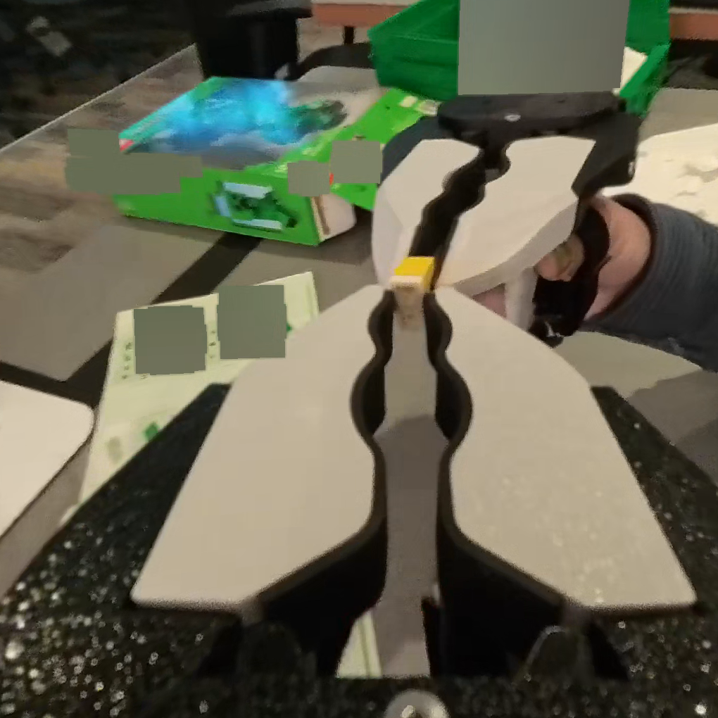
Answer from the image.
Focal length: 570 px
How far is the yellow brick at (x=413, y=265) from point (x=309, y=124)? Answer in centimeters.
50.7
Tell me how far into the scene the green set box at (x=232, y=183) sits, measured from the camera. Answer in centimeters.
55.5
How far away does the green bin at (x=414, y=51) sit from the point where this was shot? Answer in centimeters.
60.7
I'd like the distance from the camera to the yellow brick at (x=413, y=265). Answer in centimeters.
14.5
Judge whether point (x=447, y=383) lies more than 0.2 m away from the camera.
no
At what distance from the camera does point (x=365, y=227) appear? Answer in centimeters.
58.7
